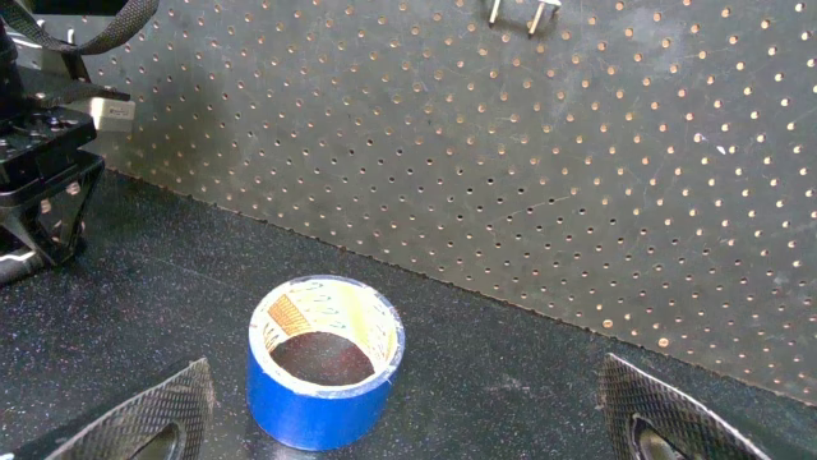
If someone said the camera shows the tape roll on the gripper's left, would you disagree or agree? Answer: Agree
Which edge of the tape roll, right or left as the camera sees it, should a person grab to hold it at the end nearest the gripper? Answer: Right
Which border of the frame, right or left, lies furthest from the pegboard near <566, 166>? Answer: Left
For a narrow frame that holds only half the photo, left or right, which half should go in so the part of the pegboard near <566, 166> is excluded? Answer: Left
